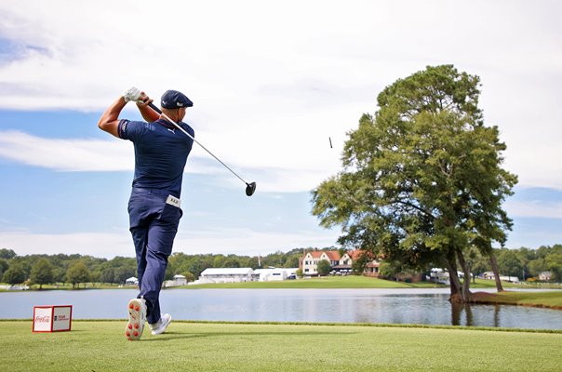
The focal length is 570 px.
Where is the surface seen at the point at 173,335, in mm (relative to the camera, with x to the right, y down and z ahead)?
(-1272, 1768, 6801)

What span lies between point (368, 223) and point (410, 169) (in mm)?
4565

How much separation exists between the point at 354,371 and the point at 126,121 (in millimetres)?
3936

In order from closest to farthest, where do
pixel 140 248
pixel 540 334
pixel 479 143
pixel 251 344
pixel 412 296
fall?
pixel 251 344
pixel 140 248
pixel 540 334
pixel 479 143
pixel 412 296

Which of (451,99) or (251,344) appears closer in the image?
(251,344)

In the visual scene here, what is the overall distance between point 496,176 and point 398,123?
7788 mm

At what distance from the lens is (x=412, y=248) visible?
40.3m

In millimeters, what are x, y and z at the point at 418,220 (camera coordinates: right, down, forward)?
(9211, 2342, 38562)

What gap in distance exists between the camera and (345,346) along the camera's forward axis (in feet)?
18.4

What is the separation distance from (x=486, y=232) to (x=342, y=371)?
3759 cm

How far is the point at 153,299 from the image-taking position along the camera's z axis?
6.34m

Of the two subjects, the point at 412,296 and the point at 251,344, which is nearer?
the point at 251,344

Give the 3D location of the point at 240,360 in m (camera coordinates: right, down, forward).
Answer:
(-0.32, 1.37, 4.53)

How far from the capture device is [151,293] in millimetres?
6297

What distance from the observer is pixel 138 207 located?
6.58m

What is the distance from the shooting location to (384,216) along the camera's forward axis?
129 feet

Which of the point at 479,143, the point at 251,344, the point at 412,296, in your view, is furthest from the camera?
the point at 412,296

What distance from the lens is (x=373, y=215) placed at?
38875 millimetres

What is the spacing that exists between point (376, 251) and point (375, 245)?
0.58 metres

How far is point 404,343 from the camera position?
598 centimetres

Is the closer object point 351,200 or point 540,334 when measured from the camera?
point 540,334

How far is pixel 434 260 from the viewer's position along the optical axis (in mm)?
41562

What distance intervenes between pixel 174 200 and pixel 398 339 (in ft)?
9.86
